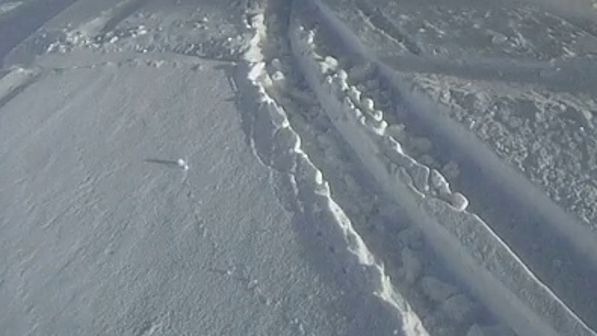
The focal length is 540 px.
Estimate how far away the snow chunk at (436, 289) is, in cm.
425.0
